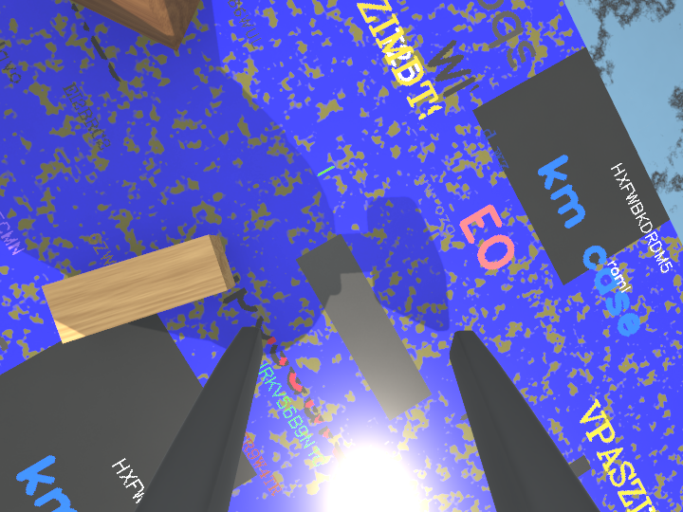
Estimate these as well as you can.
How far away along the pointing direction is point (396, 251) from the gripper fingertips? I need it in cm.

3.1 centimetres

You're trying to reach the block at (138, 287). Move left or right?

Left

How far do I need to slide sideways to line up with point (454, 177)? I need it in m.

Right 0.046 metres

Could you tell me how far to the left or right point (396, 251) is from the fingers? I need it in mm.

Right 18 millimetres

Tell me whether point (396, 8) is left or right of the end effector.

Right

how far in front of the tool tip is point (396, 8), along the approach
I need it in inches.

3.4 inches

